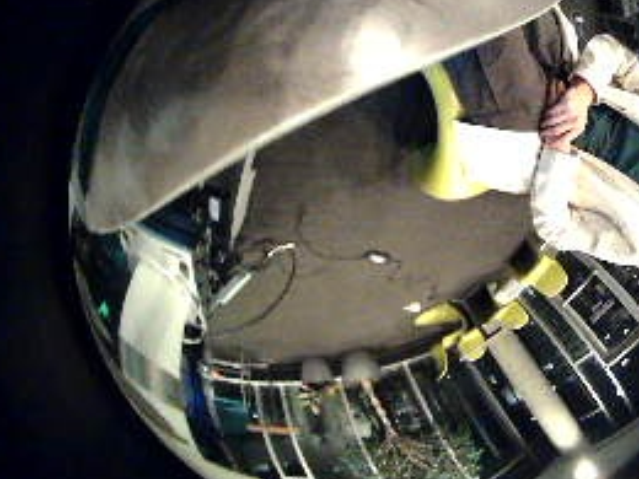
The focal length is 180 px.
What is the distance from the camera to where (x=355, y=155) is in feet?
2.599

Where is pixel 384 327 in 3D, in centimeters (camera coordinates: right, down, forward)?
(71.1, 112.2, 212.9)

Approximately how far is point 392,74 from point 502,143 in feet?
1.357

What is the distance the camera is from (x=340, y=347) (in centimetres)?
240.8

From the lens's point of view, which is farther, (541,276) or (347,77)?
(541,276)

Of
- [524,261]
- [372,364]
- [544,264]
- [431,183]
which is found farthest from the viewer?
[372,364]

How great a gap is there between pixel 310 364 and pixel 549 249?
4256mm

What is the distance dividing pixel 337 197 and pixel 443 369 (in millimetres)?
2130

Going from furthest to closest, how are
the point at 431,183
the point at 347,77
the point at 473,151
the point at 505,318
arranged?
the point at 505,318 → the point at 431,183 → the point at 473,151 → the point at 347,77

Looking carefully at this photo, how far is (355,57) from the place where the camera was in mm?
53

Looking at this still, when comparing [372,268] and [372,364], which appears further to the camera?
[372,364]

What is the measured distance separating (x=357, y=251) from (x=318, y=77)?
117.9 centimetres

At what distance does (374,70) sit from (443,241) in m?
1.469

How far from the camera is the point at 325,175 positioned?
865 mm

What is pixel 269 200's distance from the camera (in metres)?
0.953

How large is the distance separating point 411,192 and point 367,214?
0.936ft

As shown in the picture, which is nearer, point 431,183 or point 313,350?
point 431,183

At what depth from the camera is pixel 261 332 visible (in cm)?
197.0

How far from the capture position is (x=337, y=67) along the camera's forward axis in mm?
56

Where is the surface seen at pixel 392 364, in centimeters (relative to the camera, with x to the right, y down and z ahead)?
(104.0, 228.0, 284.6)

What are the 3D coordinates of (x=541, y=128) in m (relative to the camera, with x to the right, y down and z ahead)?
(0.419, -0.215, 0.133)

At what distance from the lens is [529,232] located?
1.239 m

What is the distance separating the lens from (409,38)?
4.3 centimetres
